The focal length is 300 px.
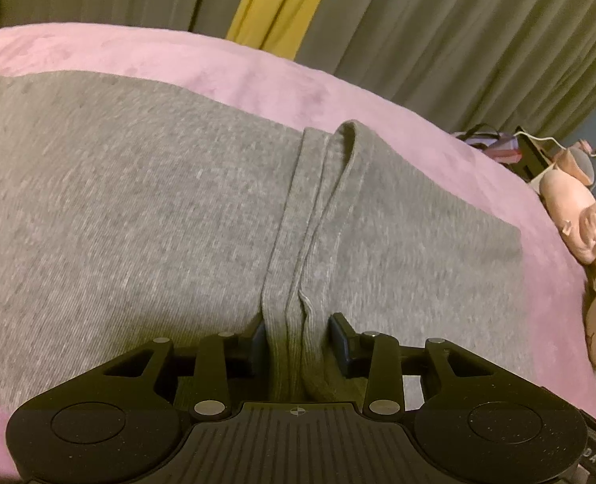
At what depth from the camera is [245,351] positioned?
0.097 m

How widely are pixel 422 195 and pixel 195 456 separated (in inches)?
9.16

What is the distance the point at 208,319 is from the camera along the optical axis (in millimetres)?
139

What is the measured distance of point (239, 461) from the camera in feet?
0.145

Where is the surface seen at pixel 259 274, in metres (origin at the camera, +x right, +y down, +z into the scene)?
(-0.020, 0.017, 0.156)

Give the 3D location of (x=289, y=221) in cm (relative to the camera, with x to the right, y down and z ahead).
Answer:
(-0.5, -1.2, 17.2)

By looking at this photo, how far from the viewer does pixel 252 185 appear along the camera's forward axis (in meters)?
0.188

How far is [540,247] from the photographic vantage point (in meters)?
0.376

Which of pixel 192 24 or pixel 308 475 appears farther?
pixel 192 24

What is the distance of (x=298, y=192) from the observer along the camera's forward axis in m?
0.184

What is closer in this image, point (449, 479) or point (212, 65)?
point (449, 479)

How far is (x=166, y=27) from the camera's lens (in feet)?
2.610

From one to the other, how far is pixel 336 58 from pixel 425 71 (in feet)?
1.185

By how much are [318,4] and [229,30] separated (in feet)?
1.040

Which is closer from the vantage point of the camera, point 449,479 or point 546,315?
point 449,479

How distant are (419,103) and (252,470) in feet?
4.287

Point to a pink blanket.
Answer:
[223,70]

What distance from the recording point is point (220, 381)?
2.82 inches
